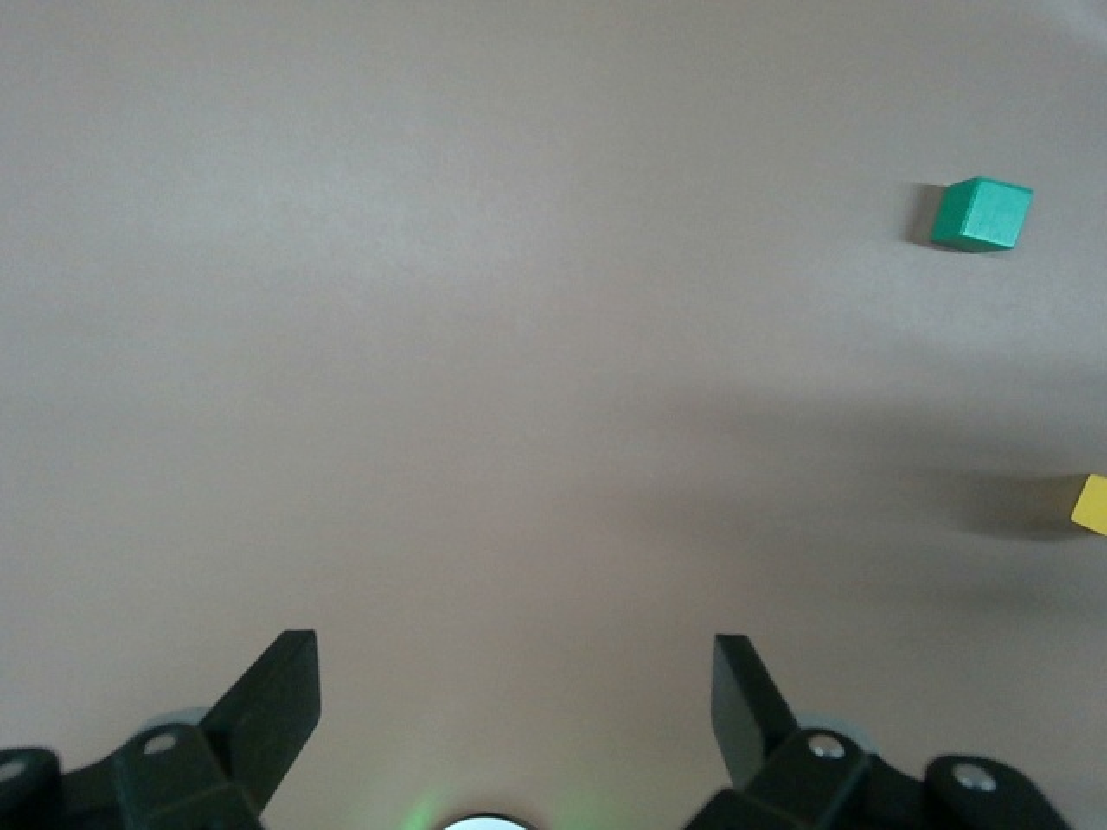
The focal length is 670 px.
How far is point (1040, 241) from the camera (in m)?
0.602
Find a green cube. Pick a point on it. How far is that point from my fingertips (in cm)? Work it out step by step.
Where the fingertips would meet: pixel (516, 676), depth ≈ 16.4 cm
Green cube: pixel (981, 211), depth ≈ 55.3 cm
Ahead = object depth − fingertip depth = 55.3 − 16.4 = 38.9 cm
Right of the fingertips ≈ 36.2 cm
Down from the fingertips ≈ -23.8 cm
Straight-line distance = √(ahead² + right² + down²) = √(38.9² + 36.2² + (-23.8)²) = 58.2 cm
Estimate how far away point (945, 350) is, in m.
0.621
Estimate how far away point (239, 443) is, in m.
0.653
